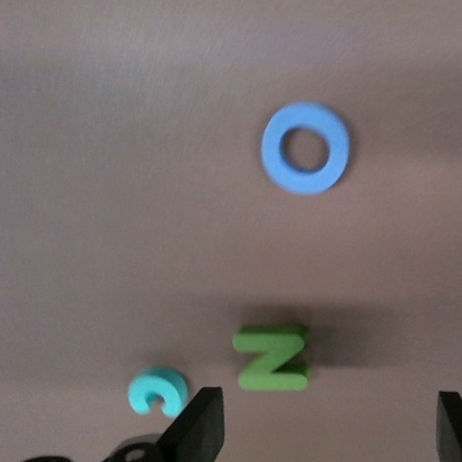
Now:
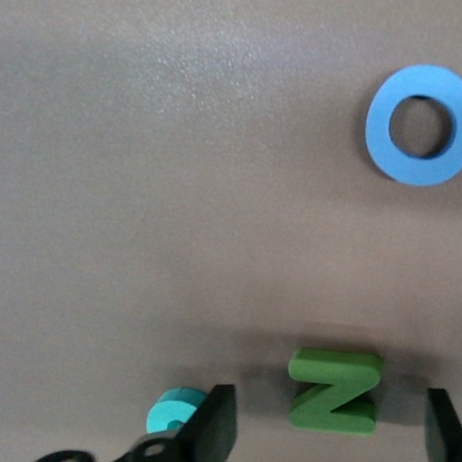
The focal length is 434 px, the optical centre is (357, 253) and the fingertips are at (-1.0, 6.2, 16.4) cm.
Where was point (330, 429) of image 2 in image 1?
[272, 387]
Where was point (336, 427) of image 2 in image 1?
[277, 385]
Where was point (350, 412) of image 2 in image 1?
[286, 372]
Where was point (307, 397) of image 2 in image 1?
[251, 363]
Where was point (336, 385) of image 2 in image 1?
[271, 352]
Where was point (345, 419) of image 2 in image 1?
[283, 377]
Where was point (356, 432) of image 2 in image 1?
[294, 387]
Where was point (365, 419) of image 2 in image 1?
[299, 375]
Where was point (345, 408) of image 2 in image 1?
[281, 369]
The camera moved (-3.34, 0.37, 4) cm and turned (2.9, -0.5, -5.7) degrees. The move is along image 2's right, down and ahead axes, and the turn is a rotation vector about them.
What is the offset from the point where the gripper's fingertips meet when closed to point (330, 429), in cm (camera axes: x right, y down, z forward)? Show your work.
Same point in image 1: (272, 387)
Lens distortion: small
Without the rotation = (272, 387) rotated by (-2.9, 0.5, 5.7) degrees = (260, 402)
Disparity in x = 260 − 330 = -70 px
Pixels from centre = 260 − 357 = -97 px
Depth = (focal length × move right − pixels from centre × move ahead) / disparity = (434 × (-3.34) − (-97) × 4) / (-70) = (-1449.56 − (-388)) / (-70) = -1061.56 / (-70) = 15.2 cm
Right of the camera = (x − centre x) × depth / focal length = (330 − 357) × 15.2 / 434 = -0.9 cm
Down from the camera = (y − centre y) × depth / focal length = (429 − 253) × 15.2 / 434 = 6.2 cm
From the fingertips = (right, down, depth) − fingertips = (-0.9, 6.2, 15.2) − (-1.0, 6.2, 16.4) = (0.1, 0.0, -1.2) cm
Is that point where the fingertips would close? yes
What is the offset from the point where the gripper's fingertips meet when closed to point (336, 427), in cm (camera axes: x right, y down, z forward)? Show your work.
Same point in image 1: (277, 385)
Lens distortion: small
Without the rotation = (277, 385) rotated by (-2.9, 0.5, 5.7) degrees = (266, 400)
Disparity in x = 266 − 336 = -70 px
Pixels from centre = 266 − 357 = -91 px
Depth = (focal length × move right − pixels from centre × move ahead) / disparity = (434 × (-3.34) − (-91) × 4) / (-70) = (-1449.56 − (-364)) / (-70) = -1085.56 / (-70) = 15.5 cm
Right of the camera = (x − centre x) × depth / focal length = (336 − 357) × 15.5 / 434 = -0.8 cm
Down from the camera = (y − centre y) × depth / focal length = (427 − 253) × 15.5 / 434 = 6.2 cm
From the fingertips = (right, down, depth) − fingertips = (-0.8, 6.2, 15.5) − (-1.0, 6.2, 16.4) = (0.2, 0.0, -0.9) cm
Is that point where the fingertips would close? yes
